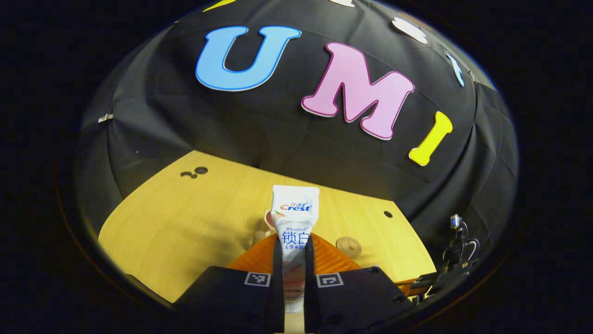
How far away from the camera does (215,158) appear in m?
0.563

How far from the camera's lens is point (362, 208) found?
57.3cm

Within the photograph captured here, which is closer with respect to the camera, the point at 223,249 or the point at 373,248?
the point at 223,249

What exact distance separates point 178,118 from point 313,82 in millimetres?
532

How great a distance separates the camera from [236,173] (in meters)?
0.531

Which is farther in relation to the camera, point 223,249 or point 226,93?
point 226,93

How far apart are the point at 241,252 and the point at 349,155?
0.494 meters

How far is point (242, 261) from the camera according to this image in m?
0.084

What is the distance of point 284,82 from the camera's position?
37.0 cm

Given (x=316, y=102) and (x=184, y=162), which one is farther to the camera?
(x=184, y=162)

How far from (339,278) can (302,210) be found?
0.082 m

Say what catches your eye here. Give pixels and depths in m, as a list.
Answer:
- bench (185, 218): 0.281 m
- toothpaste (293, 222): 0.130 m

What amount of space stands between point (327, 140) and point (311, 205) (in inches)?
15.76

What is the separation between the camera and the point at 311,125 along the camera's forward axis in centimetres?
46.0

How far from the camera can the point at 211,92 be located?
375mm

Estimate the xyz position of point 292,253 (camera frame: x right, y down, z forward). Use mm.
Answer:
(-4, 82, 111)

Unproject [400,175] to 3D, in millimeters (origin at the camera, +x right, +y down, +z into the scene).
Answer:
(492, 23, 575)

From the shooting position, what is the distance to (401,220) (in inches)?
22.01
